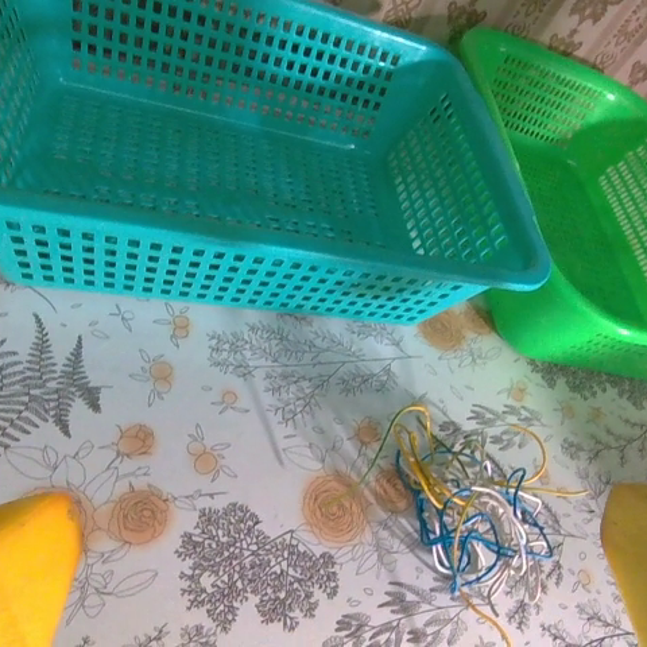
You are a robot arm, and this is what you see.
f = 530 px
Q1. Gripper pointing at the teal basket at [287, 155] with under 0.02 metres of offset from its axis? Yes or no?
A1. No

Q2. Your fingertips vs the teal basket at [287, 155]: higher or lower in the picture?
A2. In the picture, the fingertips appear lower than the teal basket at [287, 155].

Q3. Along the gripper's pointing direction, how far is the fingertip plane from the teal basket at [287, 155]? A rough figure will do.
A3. 40 centimetres along the approach axis.

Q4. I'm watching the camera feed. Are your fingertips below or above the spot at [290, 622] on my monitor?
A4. In the 2D image, the fingertips are above the spot at [290, 622].

